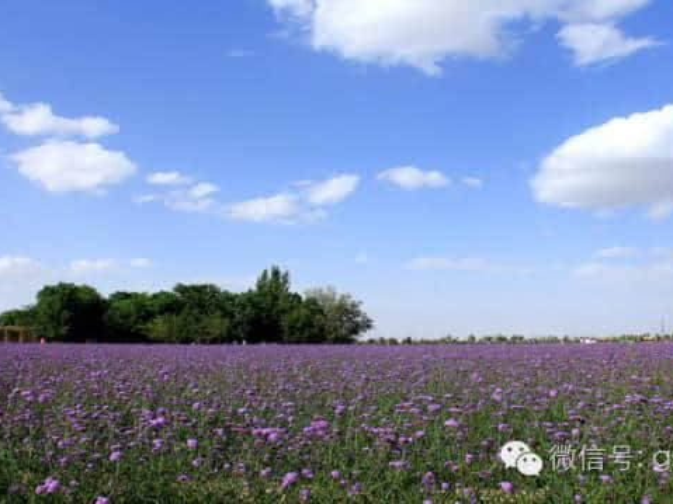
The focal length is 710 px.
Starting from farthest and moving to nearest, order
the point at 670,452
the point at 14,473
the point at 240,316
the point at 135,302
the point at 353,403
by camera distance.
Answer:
the point at 135,302
the point at 240,316
the point at 353,403
the point at 670,452
the point at 14,473

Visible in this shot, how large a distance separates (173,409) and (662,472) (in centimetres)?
362

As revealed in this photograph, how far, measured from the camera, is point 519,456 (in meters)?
4.52

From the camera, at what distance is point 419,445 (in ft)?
15.9

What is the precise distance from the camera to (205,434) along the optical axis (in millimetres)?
4911

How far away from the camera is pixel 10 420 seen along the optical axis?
5.13 m

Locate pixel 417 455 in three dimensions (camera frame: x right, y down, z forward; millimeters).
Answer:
(526, 1321, 4612)

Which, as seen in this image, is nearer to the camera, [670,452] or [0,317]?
[670,452]

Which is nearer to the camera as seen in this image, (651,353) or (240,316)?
(651,353)

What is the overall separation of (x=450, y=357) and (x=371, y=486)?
346 inches

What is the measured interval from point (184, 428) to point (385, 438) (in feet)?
5.18

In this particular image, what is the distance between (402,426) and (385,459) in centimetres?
78

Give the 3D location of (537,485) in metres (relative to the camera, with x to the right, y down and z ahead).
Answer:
(1.21, 1.40, 4.31)

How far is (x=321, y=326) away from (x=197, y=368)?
2808cm

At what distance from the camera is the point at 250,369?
939 centimetres

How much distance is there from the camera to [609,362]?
34.0ft

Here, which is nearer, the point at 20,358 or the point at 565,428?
the point at 565,428

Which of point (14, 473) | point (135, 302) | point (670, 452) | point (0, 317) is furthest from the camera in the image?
point (0, 317)

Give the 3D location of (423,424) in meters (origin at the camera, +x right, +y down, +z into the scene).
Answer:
(0.64, 1.28, 5.29)

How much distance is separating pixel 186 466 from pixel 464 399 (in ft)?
9.50

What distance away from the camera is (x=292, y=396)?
21.6ft

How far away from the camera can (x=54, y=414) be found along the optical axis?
5.58 m

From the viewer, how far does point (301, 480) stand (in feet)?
13.4
